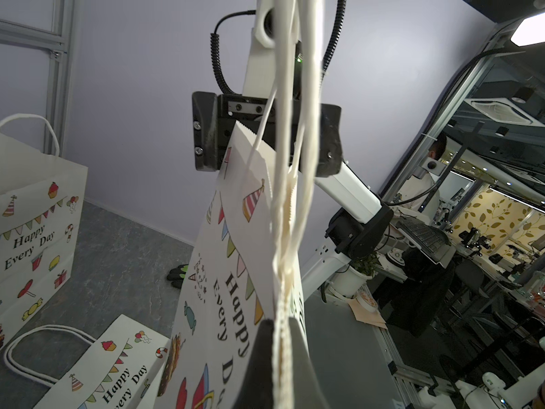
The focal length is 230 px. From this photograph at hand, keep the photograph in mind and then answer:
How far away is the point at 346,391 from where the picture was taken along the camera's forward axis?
0.614 m

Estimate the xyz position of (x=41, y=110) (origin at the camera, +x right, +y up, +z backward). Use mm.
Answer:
(-639, 242, -629)

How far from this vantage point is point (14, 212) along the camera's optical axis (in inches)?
12.64

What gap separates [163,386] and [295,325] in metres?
0.128

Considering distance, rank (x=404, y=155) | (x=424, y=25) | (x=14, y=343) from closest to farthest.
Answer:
(x=14, y=343)
(x=424, y=25)
(x=404, y=155)

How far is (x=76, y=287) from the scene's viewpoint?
1.672 ft

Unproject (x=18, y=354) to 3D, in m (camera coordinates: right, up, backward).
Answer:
(-0.425, -0.235, -0.385)

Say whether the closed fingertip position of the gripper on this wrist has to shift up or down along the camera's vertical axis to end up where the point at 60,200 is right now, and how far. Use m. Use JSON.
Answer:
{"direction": "up", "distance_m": 0.056}

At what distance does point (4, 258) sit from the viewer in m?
0.325

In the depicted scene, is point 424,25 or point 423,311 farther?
point 423,311

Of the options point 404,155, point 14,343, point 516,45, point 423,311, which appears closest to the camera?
point 14,343

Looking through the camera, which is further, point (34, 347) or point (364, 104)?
point (364, 104)

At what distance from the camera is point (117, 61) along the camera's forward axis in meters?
0.623

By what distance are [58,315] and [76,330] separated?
50 mm

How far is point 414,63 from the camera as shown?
2.058 ft

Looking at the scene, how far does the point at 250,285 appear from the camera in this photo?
106 mm

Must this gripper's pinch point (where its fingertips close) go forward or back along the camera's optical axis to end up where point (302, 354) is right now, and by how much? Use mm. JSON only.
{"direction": "back", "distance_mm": 24}

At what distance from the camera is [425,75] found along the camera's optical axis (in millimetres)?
638

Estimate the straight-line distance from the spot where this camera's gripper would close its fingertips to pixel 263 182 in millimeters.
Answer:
66

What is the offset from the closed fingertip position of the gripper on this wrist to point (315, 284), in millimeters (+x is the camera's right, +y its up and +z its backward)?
(95, -114, -409)

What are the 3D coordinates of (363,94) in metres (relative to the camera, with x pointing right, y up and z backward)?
(0.263, 0.296, -0.656)

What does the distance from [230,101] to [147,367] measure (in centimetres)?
50.1

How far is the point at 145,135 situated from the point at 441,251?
0.989m

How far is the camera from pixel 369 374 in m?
0.695

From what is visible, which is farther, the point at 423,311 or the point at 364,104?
the point at 423,311

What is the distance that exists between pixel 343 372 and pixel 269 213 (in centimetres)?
73.4

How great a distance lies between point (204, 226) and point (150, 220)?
70.6 centimetres
